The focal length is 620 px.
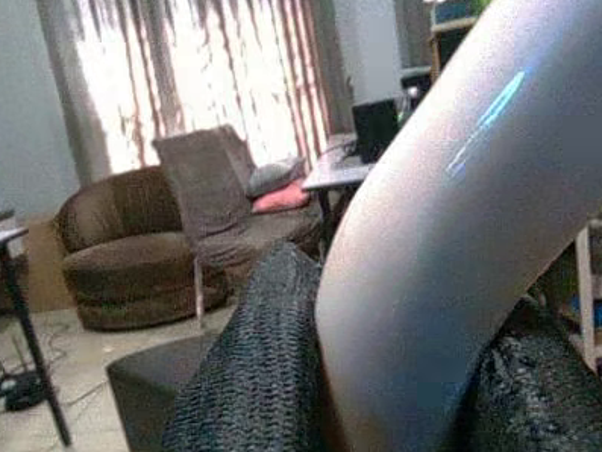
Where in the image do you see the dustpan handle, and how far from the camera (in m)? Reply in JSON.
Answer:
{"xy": [517, 175], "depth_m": 0.064}

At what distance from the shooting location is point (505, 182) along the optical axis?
6.5 centimetres

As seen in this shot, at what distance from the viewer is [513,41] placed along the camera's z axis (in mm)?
65

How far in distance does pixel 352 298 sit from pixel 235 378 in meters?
0.016

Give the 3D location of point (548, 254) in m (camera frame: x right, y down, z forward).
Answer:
(0.028, 0.003, 0.068)

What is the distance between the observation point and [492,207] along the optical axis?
65 millimetres

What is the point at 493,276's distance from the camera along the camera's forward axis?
66mm

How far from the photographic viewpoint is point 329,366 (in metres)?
0.072

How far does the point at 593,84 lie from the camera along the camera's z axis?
62 millimetres

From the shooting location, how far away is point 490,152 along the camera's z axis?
65mm

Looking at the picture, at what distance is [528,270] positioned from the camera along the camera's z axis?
68 mm

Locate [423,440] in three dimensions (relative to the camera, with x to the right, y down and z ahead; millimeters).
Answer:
(15, 25, 72)

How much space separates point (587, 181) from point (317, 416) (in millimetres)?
39

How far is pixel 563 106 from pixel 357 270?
0.028 meters

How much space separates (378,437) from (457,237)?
2.6 cm
